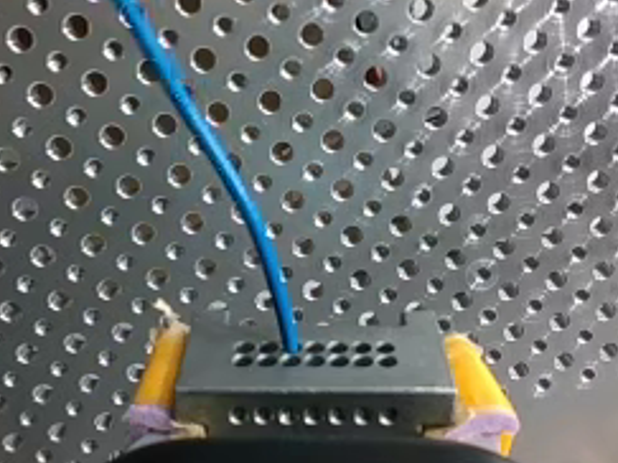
- point (151, 326)/point (13, 1) farther from lens: Point (151, 326).
- point (385, 29) camera depth: 10.9 inches.
- point (298, 268) depth: 12.2 inches.
- range point (95, 387) to point (13, 1): 6.2 inches.
- camera depth of point (456, 309): 12.7 inches.
- depth of point (507, 13): 11.1 inches.
- dist point (151, 326) to point (385, 29): 5.9 inches.
